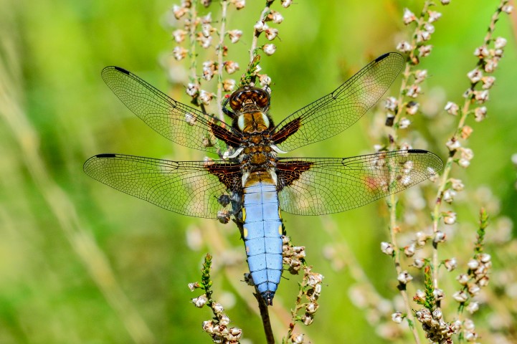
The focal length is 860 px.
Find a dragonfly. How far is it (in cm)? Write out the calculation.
Position in the image: (259, 161)
Opposite edges: (84, 164), (439, 158)
Apparent span = √((439 - 84)² + (164 - 158)²) = 355 px
Actual span ≈ 7.1 cm
Depth = focal length · actual span / apparent span = 860 · 7.1 / 355 = 17.2 cm
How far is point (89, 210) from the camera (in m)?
0.202
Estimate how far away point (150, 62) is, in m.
0.204
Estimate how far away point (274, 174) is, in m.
0.172
